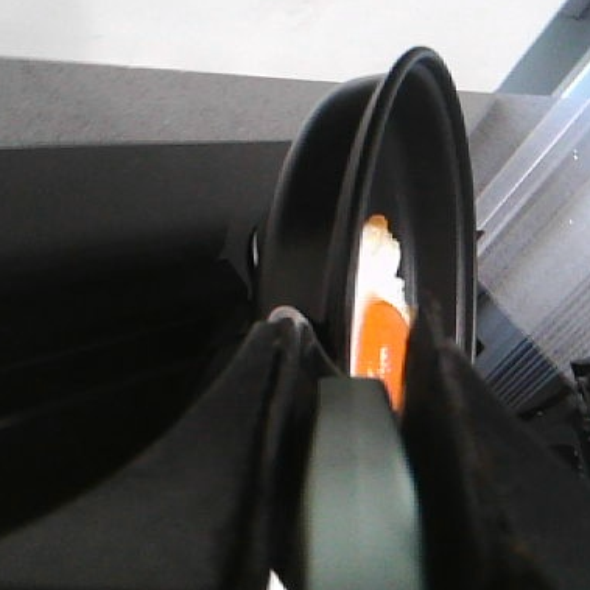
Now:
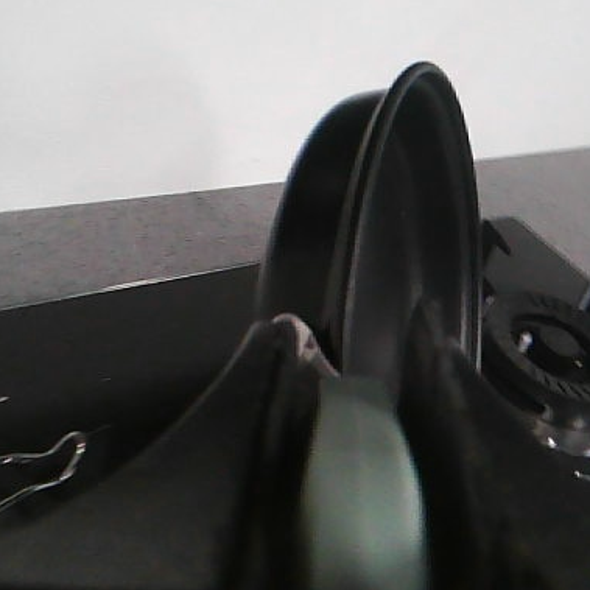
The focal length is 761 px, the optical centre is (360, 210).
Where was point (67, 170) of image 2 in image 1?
out of view
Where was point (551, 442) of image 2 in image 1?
hidden
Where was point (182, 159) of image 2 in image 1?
[14, 20]
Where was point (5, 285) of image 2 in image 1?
out of view
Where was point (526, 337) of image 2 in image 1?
hidden
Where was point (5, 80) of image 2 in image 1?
out of view
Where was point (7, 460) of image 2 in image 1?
out of view
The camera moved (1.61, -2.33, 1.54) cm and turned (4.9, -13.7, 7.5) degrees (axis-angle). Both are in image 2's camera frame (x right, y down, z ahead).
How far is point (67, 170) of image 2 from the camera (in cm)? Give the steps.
In image 1: out of view, so can't triangulate
Estimated depth ~ 54.9 cm
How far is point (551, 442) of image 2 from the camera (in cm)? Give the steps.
In image 1: hidden, so can't triangulate
Estimated depth ~ 49.7 cm
